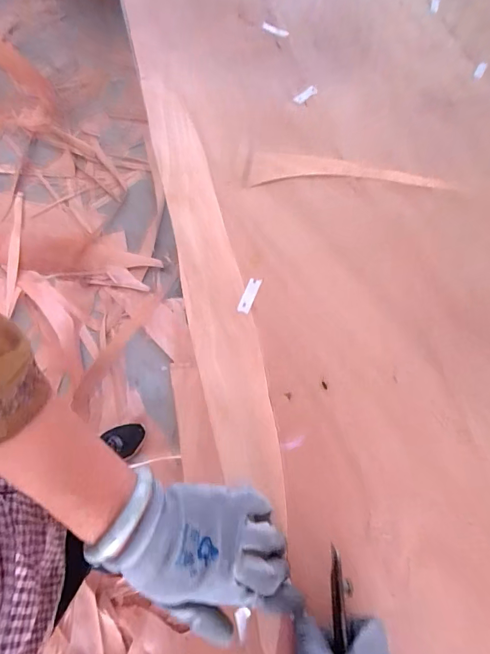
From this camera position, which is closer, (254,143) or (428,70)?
(254,143)

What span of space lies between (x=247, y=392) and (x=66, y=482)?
185 mm

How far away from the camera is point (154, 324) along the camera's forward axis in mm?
1259

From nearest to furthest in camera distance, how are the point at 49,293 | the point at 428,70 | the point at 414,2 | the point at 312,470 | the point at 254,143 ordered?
the point at 312,470 < the point at 254,143 < the point at 428,70 < the point at 414,2 < the point at 49,293

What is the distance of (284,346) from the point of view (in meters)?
0.408

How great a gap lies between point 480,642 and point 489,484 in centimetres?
12.6

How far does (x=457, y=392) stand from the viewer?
0.396m

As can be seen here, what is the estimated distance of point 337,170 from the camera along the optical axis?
0.514m

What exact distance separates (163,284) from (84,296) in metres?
0.271

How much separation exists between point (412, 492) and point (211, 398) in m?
0.212

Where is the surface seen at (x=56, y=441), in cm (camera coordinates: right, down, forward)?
(-12.8, 7.8, 25.9)

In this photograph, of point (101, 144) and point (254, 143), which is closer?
point (254, 143)

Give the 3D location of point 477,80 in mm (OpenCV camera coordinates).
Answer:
(383, -406, 626)

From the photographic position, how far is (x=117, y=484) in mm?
276

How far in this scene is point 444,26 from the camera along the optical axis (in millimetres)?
701

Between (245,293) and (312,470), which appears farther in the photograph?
(245,293)

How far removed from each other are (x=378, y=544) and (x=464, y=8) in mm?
966

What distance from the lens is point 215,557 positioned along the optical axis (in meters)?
0.291

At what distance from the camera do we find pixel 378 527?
1.125 feet

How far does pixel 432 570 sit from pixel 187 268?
0.387m

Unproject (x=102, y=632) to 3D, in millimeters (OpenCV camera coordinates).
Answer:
(-343, 736, 918)

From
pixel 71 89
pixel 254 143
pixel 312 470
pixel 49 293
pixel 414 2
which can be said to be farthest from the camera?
pixel 71 89

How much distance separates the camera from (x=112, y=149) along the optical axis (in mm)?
1568
